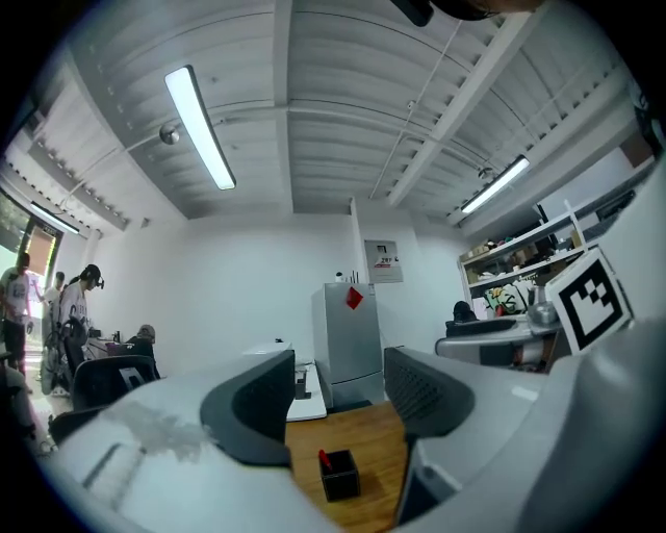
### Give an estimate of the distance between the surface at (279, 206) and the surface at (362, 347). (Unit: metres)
Estimated: 2.080 m.

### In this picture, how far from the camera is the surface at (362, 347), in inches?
Maybe 49.3 in.

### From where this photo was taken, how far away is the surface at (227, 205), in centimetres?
It's about 196.5 cm away.

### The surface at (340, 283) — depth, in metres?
Looks like 1.352 m.

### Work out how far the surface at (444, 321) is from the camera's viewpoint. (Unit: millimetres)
It's about 2082 mm away.

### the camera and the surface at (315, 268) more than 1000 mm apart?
yes

